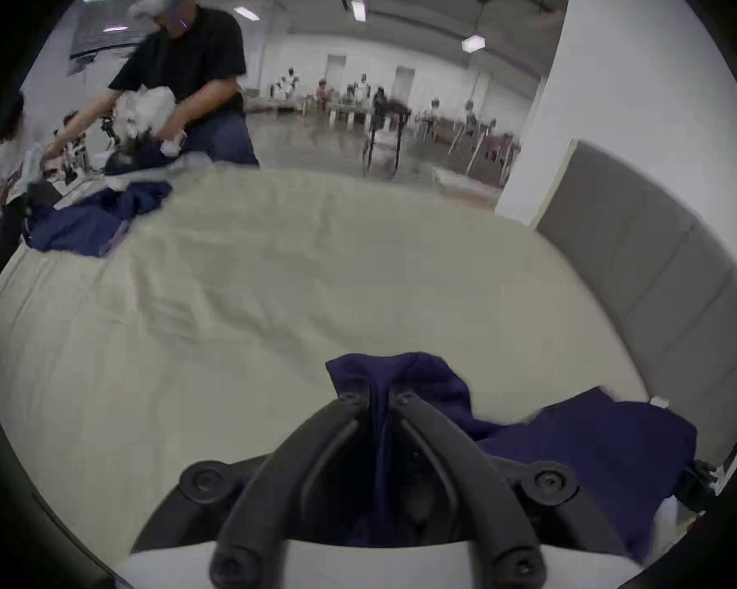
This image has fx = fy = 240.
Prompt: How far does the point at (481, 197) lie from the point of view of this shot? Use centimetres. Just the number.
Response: 237.7

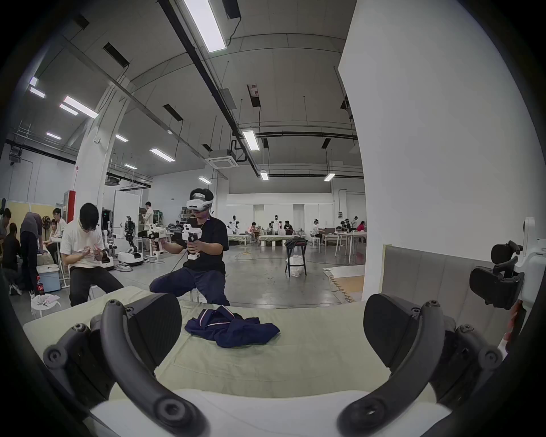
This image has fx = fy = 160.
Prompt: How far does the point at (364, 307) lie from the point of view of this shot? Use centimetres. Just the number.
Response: 81.8

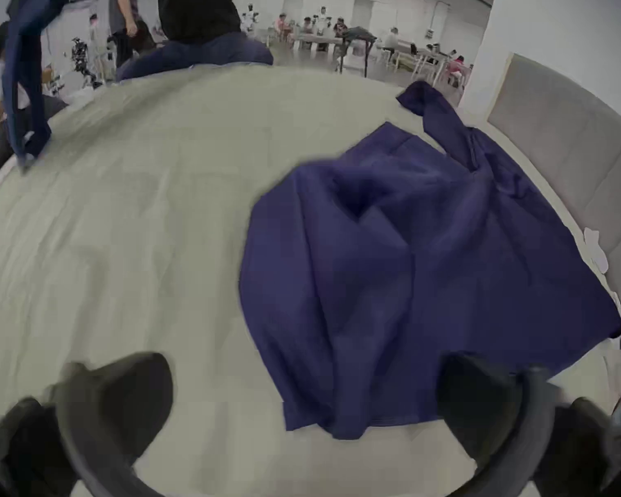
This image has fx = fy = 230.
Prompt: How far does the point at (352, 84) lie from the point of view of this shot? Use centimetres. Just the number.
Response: 60.5

